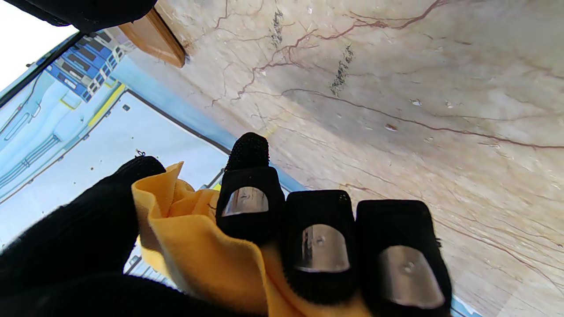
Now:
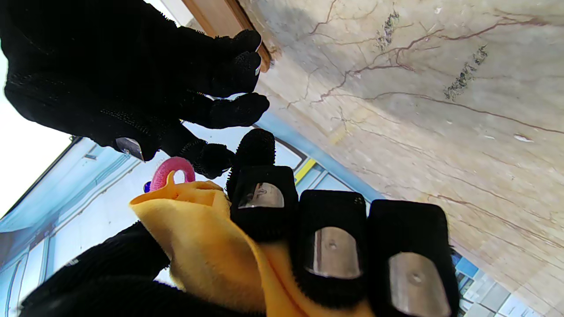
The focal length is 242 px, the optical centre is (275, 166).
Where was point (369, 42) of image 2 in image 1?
[265, 40]
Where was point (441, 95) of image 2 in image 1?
[328, 91]
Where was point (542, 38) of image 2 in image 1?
[385, 39]
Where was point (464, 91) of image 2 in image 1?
[343, 87]
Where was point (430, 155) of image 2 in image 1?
[332, 148]
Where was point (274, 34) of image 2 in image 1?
[183, 27]
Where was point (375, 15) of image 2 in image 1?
[264, 12]
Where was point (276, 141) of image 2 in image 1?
[205, 140]
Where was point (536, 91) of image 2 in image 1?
[391, 86]
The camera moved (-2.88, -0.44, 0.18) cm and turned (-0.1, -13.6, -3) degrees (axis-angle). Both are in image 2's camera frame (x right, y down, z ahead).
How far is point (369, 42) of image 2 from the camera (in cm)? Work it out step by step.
Match in image 1: (265, 40)
Lens distortion: small
Without the rotation = (265, 40) rotated by (0.1, 13.6, 3) degrees = (330, 38)
Shift in x = 330 - 369 = -39 px
Pixels from centre = 330 - 275 = 55 px
Depth = (focal length × move right - pixels from centre × move ahead) / shift = (242 × (-2.88) - 55 × 0.18) / (-39) = (-696.96 - 9.9) / (-39) = -706.86 / (-39) = 18.1 cm
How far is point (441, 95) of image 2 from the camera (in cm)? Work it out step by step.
Match in image 1: (328, 91)
Lens distortion: small
Without the rotation = (328, 91) rotated by (0.1, 13.6, 3) degrees = (397, 89)
Shift in x = 397 - 441 = -44 px
Pixels from centre = 397 - 275 = 122 px
Depth = (focal length × move right - pixels from centre × move ahead) / shift = (242 × (-2.88) - 122 × 0.18) / (-44) = (-696.96 - 21.96) / (-44) = -718.92 / (-44) = 16.3 cm
